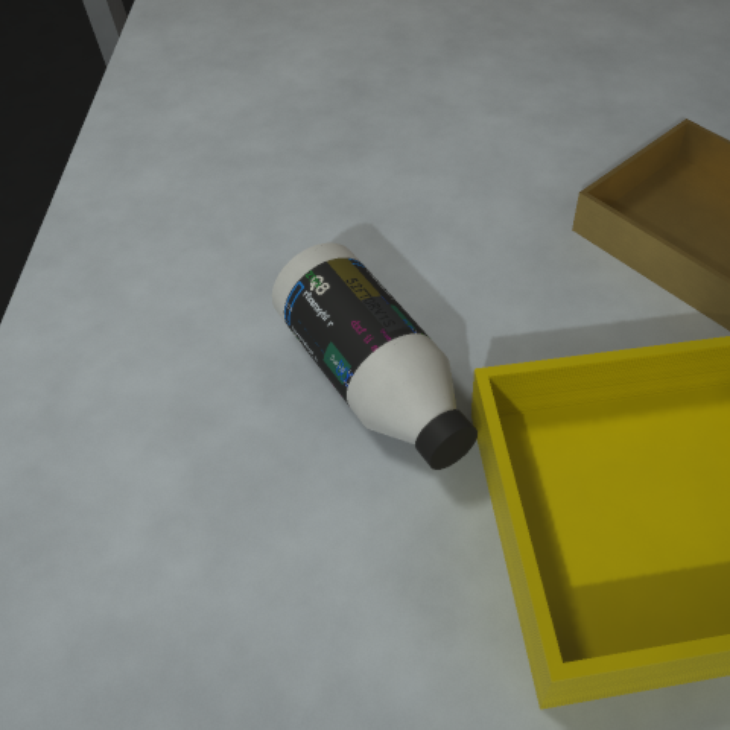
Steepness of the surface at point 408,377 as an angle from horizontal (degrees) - 30 deg
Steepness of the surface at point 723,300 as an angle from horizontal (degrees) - 90 deg
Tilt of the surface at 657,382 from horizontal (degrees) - 90 deg
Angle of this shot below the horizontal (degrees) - 51 deg
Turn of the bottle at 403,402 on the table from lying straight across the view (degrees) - 58 deg
